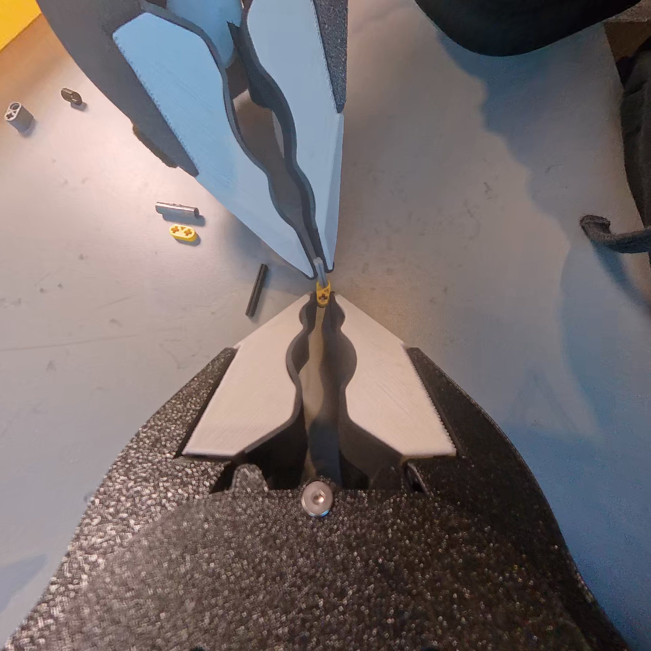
| range to the grey axle located at 319,264 | 133 mm. |
| the spot at pixel 275,343 distance from lens | 99 mm. |
| the grey sleeve located at 18,115 → the small black link located at 71,96 length | 35 mm. |
| lens-to-table located at 440,218 distance | 167 mm. |
